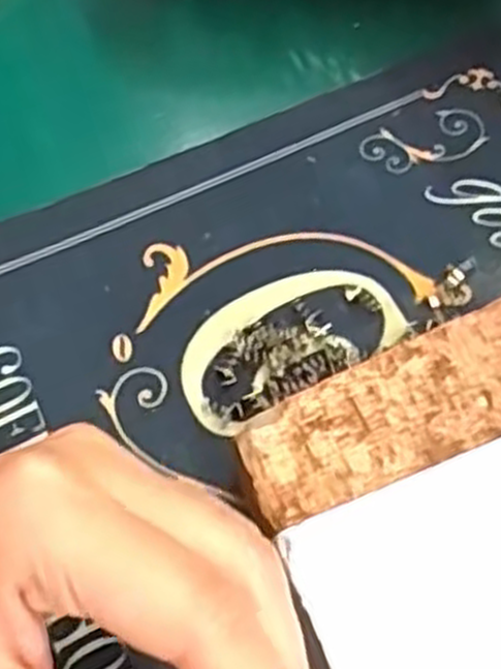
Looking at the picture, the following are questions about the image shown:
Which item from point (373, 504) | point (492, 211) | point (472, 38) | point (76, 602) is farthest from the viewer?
point (472, 38)

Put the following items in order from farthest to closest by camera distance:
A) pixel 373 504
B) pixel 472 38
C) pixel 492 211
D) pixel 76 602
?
pixel 472 38 → pixel 492 211 → pixel 373 504 → pixel 76 602

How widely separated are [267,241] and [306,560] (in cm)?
12.8

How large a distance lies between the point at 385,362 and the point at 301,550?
0.187ft

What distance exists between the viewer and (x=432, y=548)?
8.67 inches

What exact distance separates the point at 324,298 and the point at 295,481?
0.090 meters

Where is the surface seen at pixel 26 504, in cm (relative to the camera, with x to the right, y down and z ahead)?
(-4.1, 3.0, 15.9)

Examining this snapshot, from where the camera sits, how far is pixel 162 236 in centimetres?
31.2

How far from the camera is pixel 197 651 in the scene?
0.512ft

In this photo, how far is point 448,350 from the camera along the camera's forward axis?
24.2cm

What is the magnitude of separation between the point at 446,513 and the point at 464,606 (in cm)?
2.2

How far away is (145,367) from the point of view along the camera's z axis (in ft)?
0.956

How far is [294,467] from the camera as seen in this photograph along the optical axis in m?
0.229

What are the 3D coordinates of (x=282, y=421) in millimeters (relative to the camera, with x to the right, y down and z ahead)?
(9, 23, 235)

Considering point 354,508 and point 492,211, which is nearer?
point 354,508

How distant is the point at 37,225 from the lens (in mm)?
314

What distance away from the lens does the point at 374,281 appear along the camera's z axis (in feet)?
0.985

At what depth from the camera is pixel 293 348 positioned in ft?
0.937

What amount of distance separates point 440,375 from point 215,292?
0.096m

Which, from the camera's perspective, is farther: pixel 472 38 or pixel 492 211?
pixel 472 38

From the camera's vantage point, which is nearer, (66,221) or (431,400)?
(431,400)

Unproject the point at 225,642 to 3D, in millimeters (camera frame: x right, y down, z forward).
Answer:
(-4, 53, 156)

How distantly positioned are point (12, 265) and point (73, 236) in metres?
0.025
